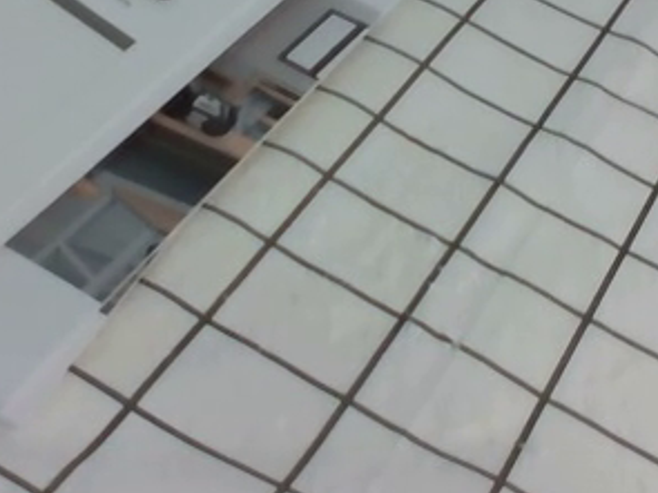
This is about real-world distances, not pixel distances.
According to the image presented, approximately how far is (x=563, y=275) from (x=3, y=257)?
0.18 meters

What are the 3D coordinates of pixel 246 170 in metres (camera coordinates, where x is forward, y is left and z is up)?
(0.445, 0.027, 0.025)

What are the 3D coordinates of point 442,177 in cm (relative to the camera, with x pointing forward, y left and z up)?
(46.8, -3.9, 2.4)

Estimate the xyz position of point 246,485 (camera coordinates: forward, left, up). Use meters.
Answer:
(0.362, 0.022, -0.064)

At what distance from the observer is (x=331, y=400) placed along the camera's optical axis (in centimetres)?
38.9

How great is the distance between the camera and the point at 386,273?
1.409 feet

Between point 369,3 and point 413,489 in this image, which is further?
point 369,3

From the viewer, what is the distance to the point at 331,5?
515 millimetres

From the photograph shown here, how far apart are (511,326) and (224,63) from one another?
0.14 m

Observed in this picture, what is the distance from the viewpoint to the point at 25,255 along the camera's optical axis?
1.272ft

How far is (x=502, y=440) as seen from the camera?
39.6 centimetres

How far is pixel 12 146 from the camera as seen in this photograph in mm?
410

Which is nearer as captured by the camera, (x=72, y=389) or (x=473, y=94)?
(x=72, y=389)

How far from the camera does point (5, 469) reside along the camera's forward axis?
0.35m

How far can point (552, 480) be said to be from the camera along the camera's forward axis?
390mm

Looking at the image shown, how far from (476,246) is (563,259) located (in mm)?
31

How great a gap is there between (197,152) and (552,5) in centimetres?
19.2

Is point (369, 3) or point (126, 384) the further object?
point (369, 3)

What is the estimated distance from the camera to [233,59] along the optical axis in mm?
477

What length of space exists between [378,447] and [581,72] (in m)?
0.21

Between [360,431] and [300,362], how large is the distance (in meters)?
0.03
